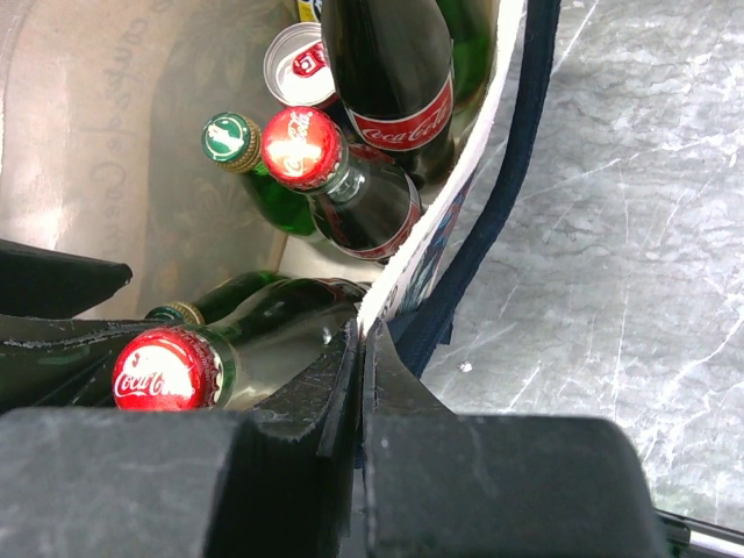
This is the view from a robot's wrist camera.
- Which direction and how far sideways to align the fingertips with the green bottle at <230, 136>? Give it in cm.
= 6.7 left
- Along the tool's pointing axis, how far past the tip is the green bottle at <230, 136>? Give it in cm.
= 10.8
- Is the cola bottle at <388, 47> still farther away than 20 cm along the line the tool tip is pointing?
= No
- I want to know how far the can at <298, 76> is from the camera. Give it in cm.
= 27.0
- For the cola bottle at <388, 47>, what's the left/right correction for the gripper? Give it in cm.
= 0.8 right
